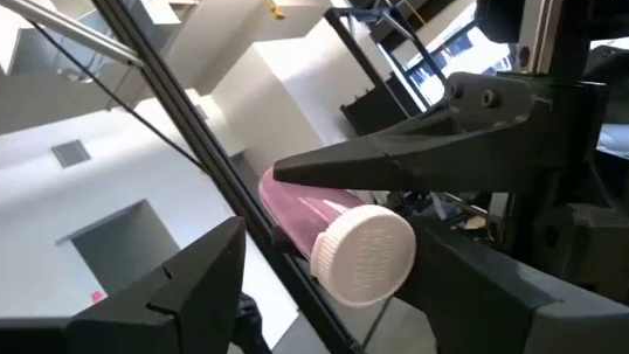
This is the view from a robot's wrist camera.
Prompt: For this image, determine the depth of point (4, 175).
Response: 286.9 cm

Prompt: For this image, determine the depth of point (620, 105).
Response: 20.3 cm

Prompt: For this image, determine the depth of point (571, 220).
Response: 12.9 cm

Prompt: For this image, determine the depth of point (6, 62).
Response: 232.4 cm

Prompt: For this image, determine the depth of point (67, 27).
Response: 63.8 cm

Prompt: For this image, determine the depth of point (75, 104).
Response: 332.3 cm

